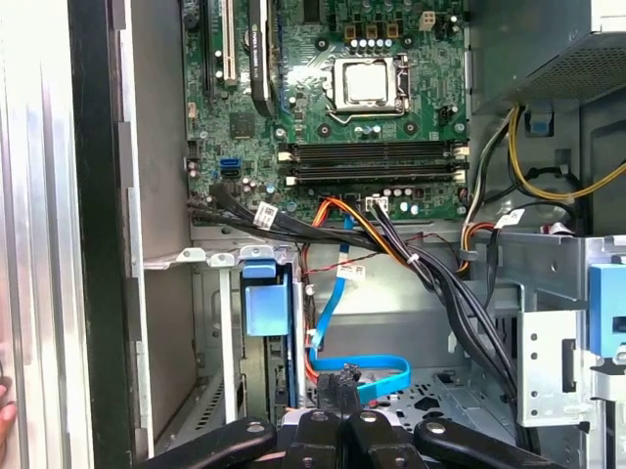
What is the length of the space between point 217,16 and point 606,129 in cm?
34.1

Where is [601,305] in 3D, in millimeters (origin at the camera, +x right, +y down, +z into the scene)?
(144, 33, 190)

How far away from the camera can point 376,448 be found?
95 mm

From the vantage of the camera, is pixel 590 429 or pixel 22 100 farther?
pixel 22 100

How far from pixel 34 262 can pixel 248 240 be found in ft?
0.668

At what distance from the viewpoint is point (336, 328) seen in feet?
1.190

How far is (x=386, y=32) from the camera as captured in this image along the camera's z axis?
13.09 inches

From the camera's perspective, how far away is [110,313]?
0.605 feet

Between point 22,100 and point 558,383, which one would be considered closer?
point 558,383

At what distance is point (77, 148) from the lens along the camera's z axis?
0.181m

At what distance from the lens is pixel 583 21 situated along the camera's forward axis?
0.665 ft

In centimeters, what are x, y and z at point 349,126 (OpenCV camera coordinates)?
(3.3, -9.9, 33.7)

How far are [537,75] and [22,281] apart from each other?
1.505 ft

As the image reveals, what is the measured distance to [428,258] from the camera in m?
0.289

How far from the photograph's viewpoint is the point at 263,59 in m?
0.266

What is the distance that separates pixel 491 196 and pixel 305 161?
6.72 inches

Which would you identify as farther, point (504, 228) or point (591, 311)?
point (504, 228)
